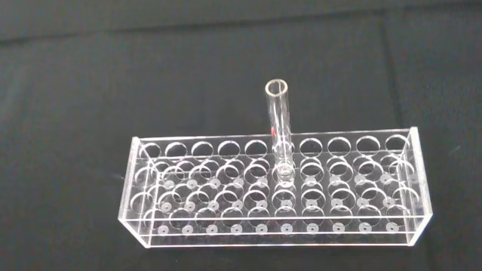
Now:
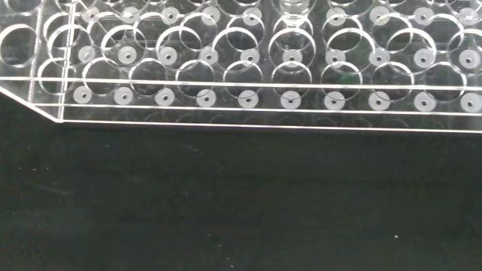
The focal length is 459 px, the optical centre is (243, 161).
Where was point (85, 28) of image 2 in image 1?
[165, 191]
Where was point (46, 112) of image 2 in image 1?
[143, 240]
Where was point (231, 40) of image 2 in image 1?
[251, 196]
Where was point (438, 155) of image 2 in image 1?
[377, 259]
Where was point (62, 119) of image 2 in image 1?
[149, 245]
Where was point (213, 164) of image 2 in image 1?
[241, 269]
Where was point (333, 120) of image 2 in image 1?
[313, 239]
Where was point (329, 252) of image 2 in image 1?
out of view
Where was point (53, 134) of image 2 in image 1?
[142, 256]
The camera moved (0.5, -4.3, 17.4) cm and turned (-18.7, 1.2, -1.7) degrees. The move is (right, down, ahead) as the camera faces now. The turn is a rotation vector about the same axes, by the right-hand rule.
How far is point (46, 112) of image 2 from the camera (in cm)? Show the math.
Same point in image 1: (143, 240)
Lens distortion: small
With the camera's turn undone = (143, 240) rotated by (18.7, -1.2, 1.7) degrees = (133, 86)
Shift in x = 133 − 46 = 87 px
Pixels from centre = 133 − 243 = -110 px
Depth = (focal length × move right − pixels from centre × move ahead) ÷ shift = (459 × 0.5 − (-110) × 17.4) ÷ 87 = (229.5 − (-1914)) ÷ 87 = 2143.5 ÷ 87 = 24.6 cm
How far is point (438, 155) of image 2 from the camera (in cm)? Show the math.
Same point in image 1: (377, 259)
Lens distortion: small
With the camera's turn undone = (377, 259) rotated by (18.7, -1.2, 1.7) degrees = (364, 111)
Shift in x = 364 − 438 = -74 px
Pixels from centre = 364 − 243 = 121 px
Depth = (focal length × move right − pixels from centre × move ahead) ÷ shift = (459 × 0.5 − 121 × 17.4) ÷ (-74) = (229.5 − 2105.4) ÷ (-74) = -1875.9 ÷ (-74) = 25.4 cm
